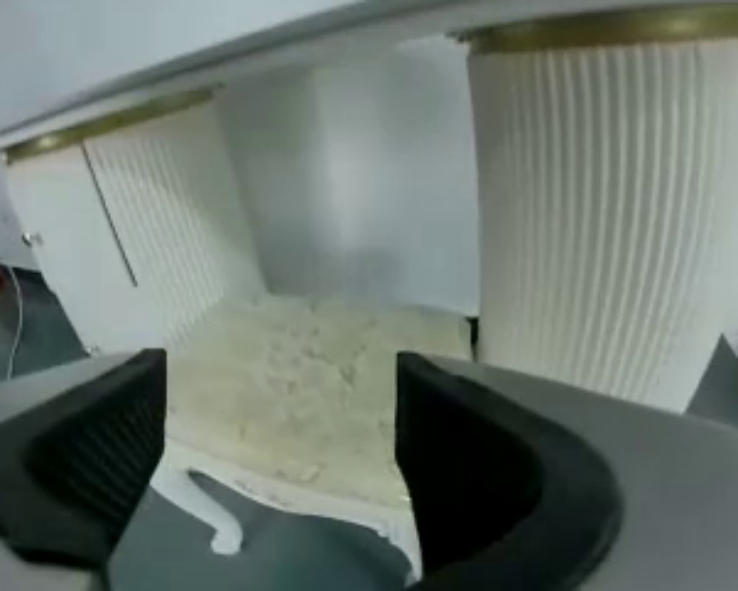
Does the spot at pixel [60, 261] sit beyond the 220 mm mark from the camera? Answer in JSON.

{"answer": true}

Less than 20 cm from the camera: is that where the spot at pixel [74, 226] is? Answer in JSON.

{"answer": false}

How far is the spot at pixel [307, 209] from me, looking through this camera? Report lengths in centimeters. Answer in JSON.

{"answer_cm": 89.1}

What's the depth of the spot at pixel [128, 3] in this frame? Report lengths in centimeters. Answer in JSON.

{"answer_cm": 61.9}

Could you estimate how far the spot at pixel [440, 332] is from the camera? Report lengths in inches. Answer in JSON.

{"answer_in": 18.9}

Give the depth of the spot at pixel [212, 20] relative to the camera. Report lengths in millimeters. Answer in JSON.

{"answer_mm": 636}

